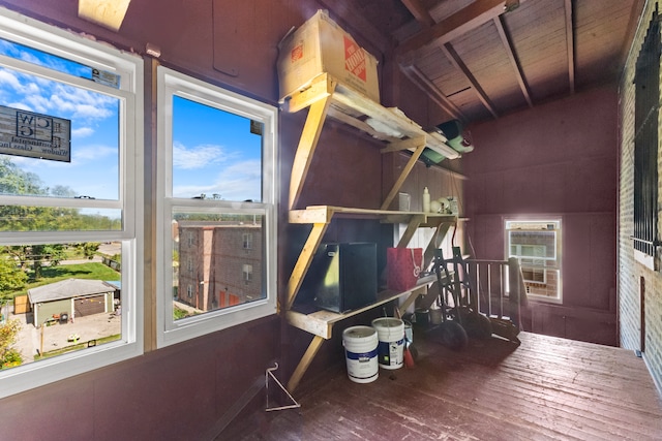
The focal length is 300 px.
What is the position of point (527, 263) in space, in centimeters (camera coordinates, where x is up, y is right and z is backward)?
(-77, 346, -526)

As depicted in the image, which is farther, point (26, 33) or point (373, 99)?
point (373, 99)

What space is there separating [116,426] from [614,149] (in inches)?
251

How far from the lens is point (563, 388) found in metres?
2.24

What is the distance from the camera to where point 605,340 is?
14.6 feet

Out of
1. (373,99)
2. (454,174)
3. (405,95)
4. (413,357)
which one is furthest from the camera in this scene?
(454,174)

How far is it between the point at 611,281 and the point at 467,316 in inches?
113

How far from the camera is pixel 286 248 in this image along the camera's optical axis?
6.93 feet

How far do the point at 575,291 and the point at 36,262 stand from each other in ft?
20.5

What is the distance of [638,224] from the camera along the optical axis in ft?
9.50

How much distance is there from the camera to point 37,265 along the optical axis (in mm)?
1192

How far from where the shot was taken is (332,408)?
1.98m

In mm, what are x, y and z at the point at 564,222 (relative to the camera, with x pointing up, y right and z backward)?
(-34, 3794, -4848)

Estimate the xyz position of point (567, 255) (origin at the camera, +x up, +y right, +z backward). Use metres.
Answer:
(-0.57, 3.83, -4.82)

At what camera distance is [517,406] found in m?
2.02

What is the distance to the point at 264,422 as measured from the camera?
182 cm

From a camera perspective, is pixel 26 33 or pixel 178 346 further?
pixel 178 346

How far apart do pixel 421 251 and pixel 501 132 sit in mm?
3993

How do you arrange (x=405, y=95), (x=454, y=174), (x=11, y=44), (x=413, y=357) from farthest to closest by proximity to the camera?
(x=454, y=174)
(x=405, y=95)
(x=413, y=357)
(x=11, y=44)

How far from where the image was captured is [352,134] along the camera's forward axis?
2643 millimetres

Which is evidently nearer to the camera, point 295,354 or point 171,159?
point 171,159

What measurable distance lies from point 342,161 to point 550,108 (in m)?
4.52

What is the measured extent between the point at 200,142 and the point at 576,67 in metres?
5.00
